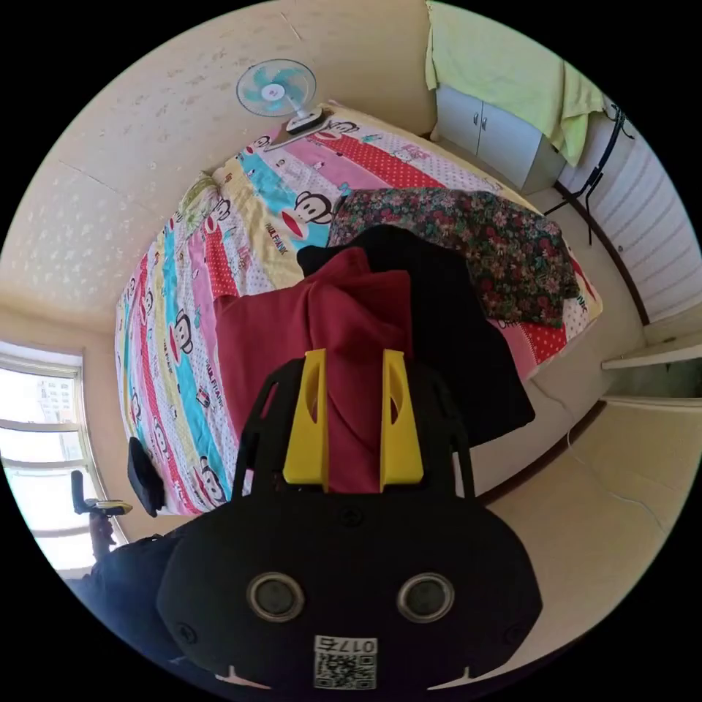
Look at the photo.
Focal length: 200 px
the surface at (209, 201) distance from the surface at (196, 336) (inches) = 25.5
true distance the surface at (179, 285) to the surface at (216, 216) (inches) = 12.5
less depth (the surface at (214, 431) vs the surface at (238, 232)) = surface at (214, 431)
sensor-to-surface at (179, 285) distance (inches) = 24.0
